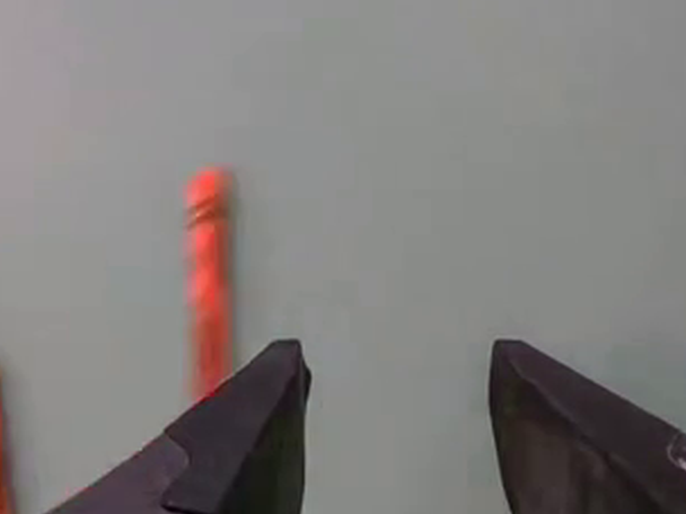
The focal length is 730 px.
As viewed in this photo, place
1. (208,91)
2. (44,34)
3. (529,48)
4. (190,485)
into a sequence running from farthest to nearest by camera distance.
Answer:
(44,34)
(208,91)
(529,48)
(190,485)

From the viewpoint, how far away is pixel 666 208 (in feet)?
0.444

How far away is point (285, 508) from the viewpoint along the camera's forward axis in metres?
0.087

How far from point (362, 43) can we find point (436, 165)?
3.8 centimetres

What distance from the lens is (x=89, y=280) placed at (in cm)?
20.7

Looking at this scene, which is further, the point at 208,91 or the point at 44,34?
the point at 44,34

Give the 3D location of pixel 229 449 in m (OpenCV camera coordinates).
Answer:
(-0.011, 0.019, 0.071)

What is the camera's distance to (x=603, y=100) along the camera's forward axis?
0.145 meters

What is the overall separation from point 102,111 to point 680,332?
167mm

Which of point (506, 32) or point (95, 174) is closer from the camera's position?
point (506, 32)

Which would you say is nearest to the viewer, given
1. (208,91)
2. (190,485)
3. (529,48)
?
(190,485)

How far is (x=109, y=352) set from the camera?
19.9 centimetres

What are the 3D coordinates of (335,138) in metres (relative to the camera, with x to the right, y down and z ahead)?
(-0.002, -0.028, 0.174)

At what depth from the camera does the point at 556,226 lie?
0.475 ft

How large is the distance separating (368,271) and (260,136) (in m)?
0.049

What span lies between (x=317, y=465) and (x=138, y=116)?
11.2 centimetres

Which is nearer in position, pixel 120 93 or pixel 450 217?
pixel 450 217

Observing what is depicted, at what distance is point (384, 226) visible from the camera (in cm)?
16.4

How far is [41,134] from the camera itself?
0.229 meters

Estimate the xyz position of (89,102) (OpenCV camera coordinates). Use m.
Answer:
(-0.077, -0.047, 0.220)

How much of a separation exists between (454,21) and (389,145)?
0.031 m

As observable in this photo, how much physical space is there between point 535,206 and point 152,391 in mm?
107

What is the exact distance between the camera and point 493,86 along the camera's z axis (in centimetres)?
15.7
